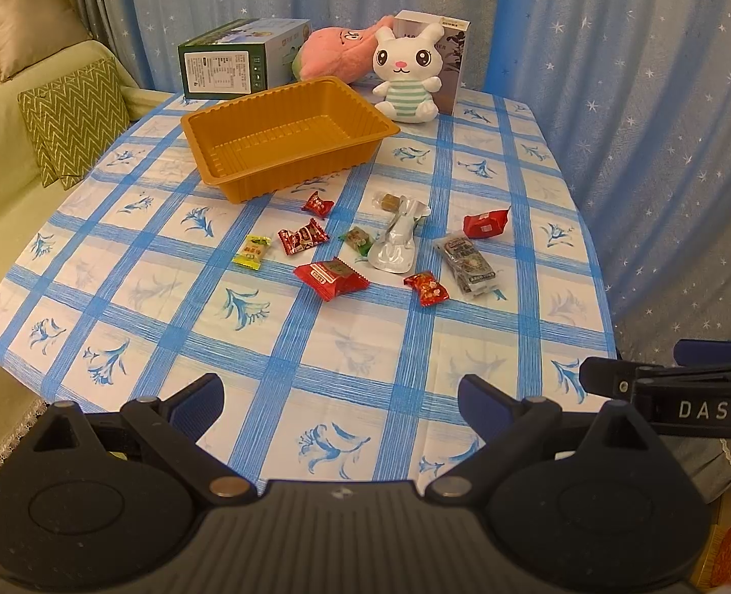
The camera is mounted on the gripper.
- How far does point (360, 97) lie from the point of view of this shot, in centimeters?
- It's roughly 53.7 centimeters from the lens.
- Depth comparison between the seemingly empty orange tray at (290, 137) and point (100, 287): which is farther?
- The seemingly empty orange tray at (290, 137) lies farther out.
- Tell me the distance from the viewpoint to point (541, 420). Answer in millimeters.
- Estimated at 82 millimeters.
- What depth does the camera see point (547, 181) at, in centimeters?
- Roughly 56.1 centimeters from the viewpoint.
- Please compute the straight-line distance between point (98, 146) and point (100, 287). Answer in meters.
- About 1.048 meters apart.
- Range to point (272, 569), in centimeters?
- Point (272, 569) sits about 4.2 centimeters away.
